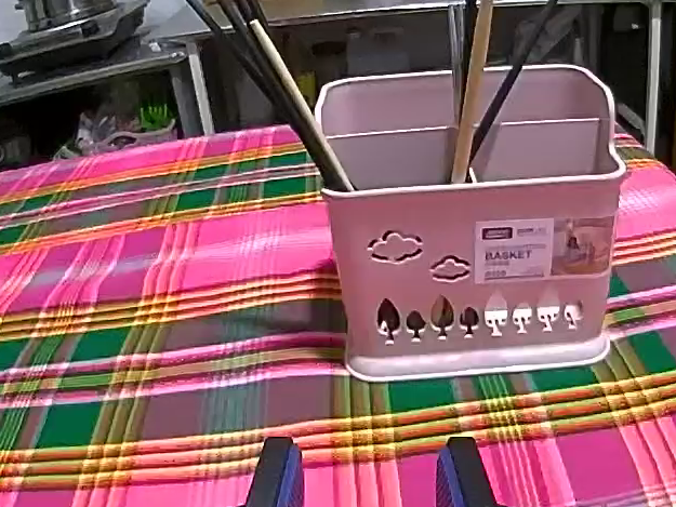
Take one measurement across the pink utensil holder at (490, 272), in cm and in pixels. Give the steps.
Real size ≈ 13.9 cm
Edges: (331, 232), (617, 210)
Size in pixels = √((617 - 331)² + (232 - 210)²) = 287 px
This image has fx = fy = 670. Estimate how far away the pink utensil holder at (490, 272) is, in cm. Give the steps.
Distance = focal length · real size / size in pixels = 670 · 13.9 / 287 = 32.4 cm
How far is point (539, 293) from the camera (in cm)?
33.3
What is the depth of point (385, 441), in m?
0.321
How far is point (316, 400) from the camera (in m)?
0.350
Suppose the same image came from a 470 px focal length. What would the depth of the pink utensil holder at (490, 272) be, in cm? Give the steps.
Distance = focal length · real size / size in pixels = 470 · 13.9 / 287 = 22.8 cm
